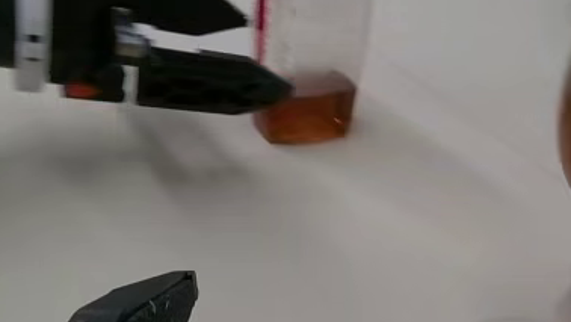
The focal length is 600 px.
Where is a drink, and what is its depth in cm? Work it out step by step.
Position in the image: (316, 117)
Endpoints: (263, 135), (353, 101)
Size in pixels = √((353 - 263)² + (135 - 101)²) = 96 px
Actual size ≈ 5.5 cm
Distance from the camera = focal length × actual size / size in pixels = 600 × 5.5 / 96 = 34.4 cm
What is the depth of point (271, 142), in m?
0.333
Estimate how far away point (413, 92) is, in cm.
40.4
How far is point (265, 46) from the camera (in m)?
0.305
